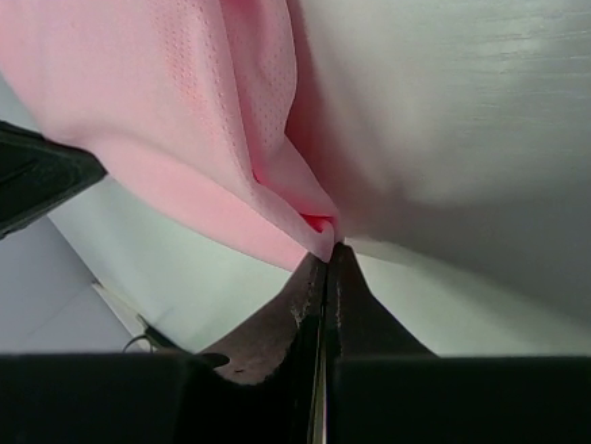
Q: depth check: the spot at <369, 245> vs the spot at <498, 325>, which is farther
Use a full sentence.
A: Comparing the spot at <498, 325> and the spot at <369, 245>, the more distant object is the spot at <369, 245>.
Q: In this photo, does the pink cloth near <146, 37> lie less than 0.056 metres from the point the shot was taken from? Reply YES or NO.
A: NO.
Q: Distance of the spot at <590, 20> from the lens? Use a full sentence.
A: The spot at <590, 20> appears at a camera distance of 0.073 metres.
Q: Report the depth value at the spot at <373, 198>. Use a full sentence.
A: Along the camera's viewing axis, the spot at <373, 198> is 0.142 metres out.
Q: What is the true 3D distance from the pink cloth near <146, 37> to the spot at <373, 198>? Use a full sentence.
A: distance from the pink cloth near <146, 37> to the spot at <373, 198> is roughly 0.071 metres
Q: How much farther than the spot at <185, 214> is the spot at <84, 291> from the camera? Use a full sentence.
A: The difference in camera distance, the spot at <84, 291> minus the spot at <185, 214>, is 0.656 metres.
